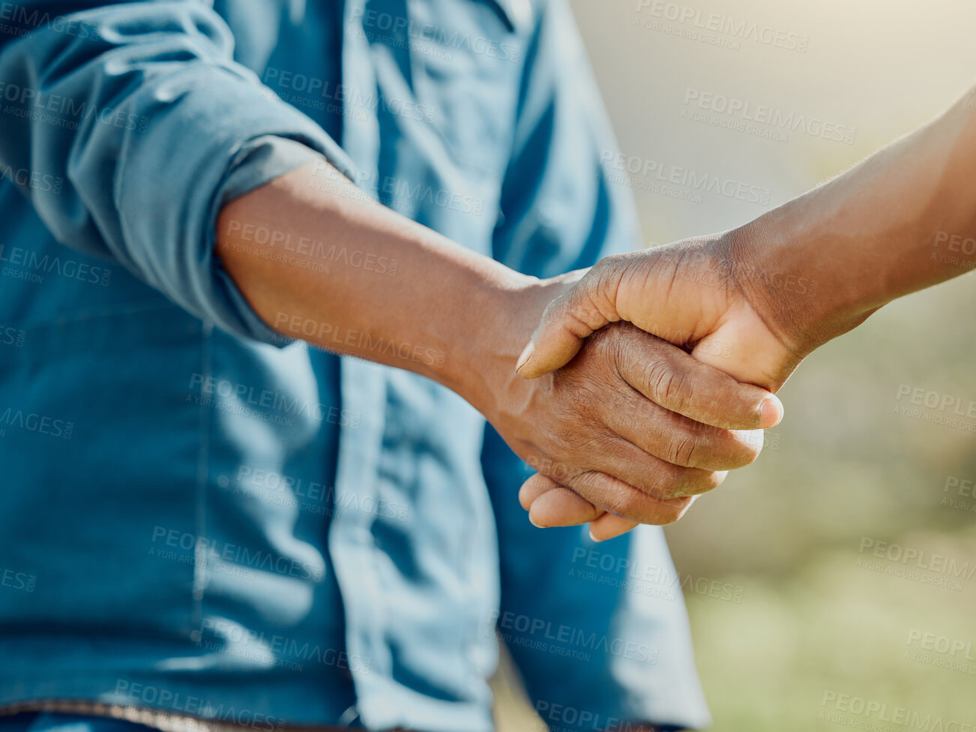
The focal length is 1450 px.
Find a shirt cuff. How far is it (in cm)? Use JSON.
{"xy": [243, 183], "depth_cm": 79.9}
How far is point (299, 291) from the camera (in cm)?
81.8
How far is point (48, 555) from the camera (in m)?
0.798
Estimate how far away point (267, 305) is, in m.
0.812
